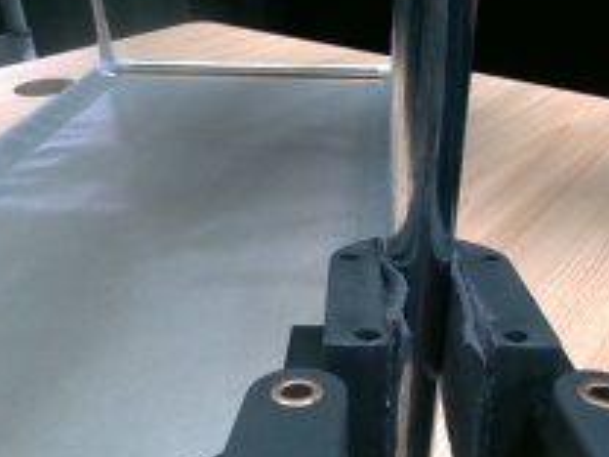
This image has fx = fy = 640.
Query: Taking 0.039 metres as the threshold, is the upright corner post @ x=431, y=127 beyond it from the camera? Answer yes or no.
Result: yes
